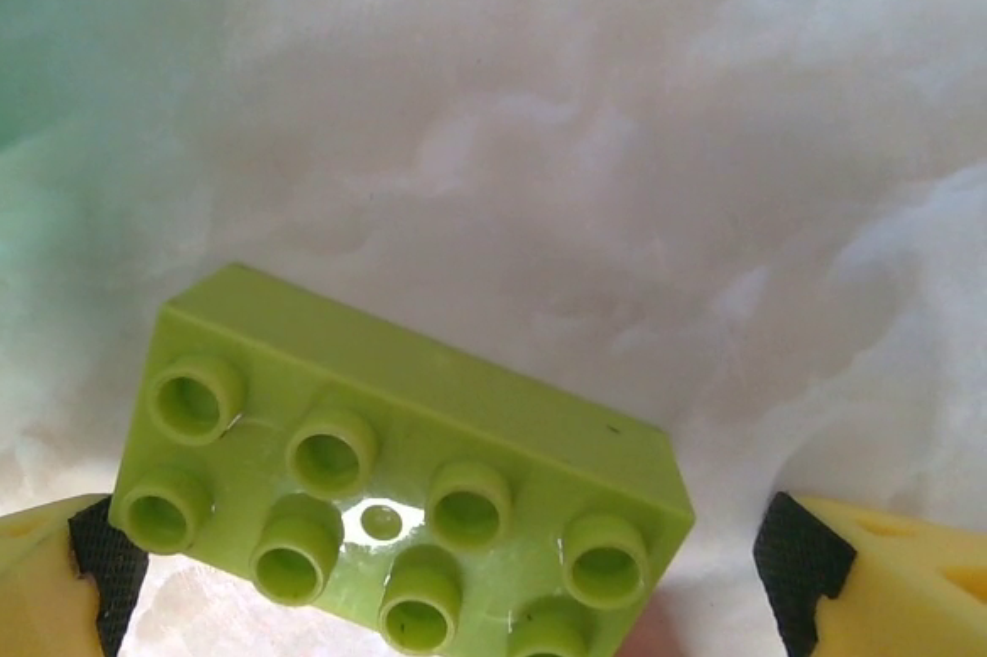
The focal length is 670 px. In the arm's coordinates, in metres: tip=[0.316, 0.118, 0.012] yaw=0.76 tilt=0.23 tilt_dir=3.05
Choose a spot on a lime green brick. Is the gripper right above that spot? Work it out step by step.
Lime green brick: pixel (413, 455)
Spot straight below the gripper: (450, 526)
Offset right in the picture ≈ -0.002 m
Offset up in the picture ≈ 0.020 m
Picture right, in the arm's axes = (cos(yaw), sin(yaw)) = (cos(0.76), sin(0.76)) = (0.725, 0.689)
Picture up, in the arm's axes = (-sin(yaw), cos(yaw)) = (-0.689, 0.725)
Move = offset right · picture right + offset up · picture up = -0.002 · (0.725, 0.689) + 0.020 · (-0.689, 0.725) = (-0.015, 0.013) m
New position = tip + move = (0.316, 0.118) + (-0.015, 0.013) = (0.301, 0.131) m
Distance to move = √((-0.015)² + 0.013²) = 0.01985 m
Lined up (within 0.02 m)? 0.01985 < 0.02, so yes
